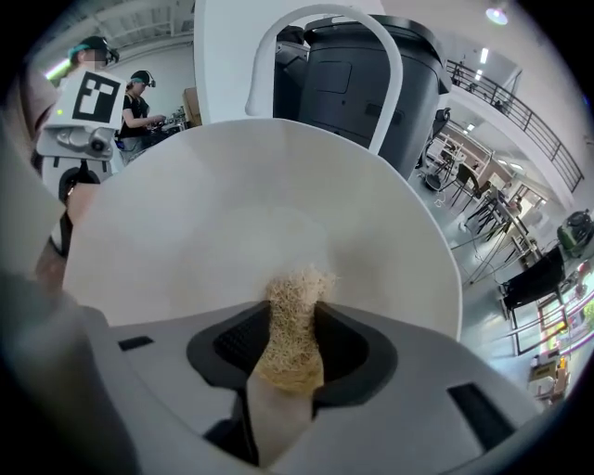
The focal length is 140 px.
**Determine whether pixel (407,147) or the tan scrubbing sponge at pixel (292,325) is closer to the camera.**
the tan scrubbing sponge at pixel (292,325)

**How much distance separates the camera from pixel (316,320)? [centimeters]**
approx. 9 cm

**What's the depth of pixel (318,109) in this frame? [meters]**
approx. 0.46 m

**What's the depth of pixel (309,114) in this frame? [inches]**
approx. 20 in

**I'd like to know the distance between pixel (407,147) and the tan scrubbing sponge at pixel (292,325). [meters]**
approx. 0.60 m

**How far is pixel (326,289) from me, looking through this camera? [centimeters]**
approx. 10 cm

